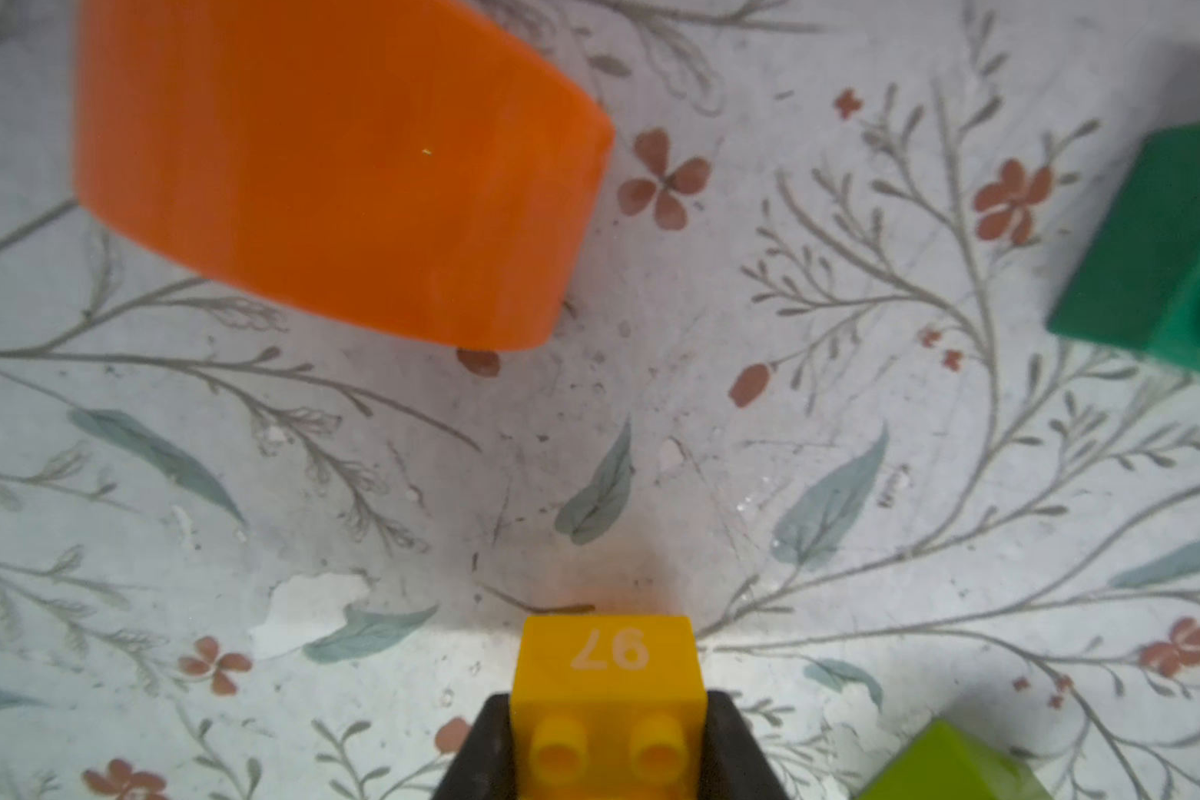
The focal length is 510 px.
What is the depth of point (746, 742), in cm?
7.9
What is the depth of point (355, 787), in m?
0.12
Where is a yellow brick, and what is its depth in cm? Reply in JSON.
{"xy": [607, 680], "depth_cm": 8.3}
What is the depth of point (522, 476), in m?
0.10
